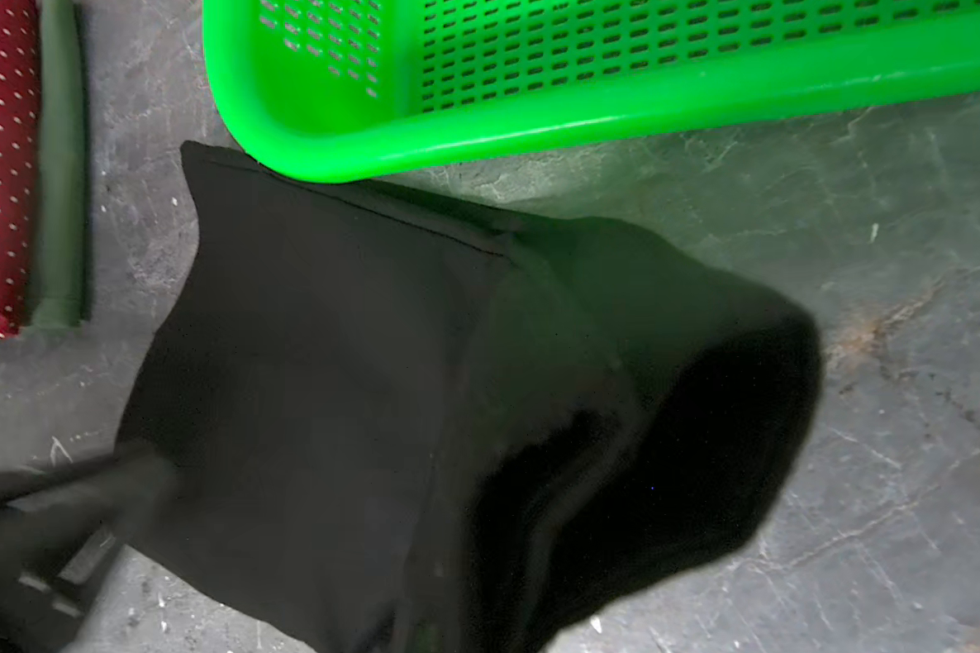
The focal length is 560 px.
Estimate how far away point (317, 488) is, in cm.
29.8
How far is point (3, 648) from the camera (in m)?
0.20
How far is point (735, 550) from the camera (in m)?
0.22
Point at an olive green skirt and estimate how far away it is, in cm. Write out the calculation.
Position in the image: (59, 163)
Opposite edges: (55, 331), (74, 1)
Apparent size = sqrt((74 - 55)^2 + (331 - 1)^2) = 331 px
Actual size ≈ 23.2 cm
Distance from the camera = focal length * actual size / apparent size = 560 * 23.2 / 331 = 39.3 cm
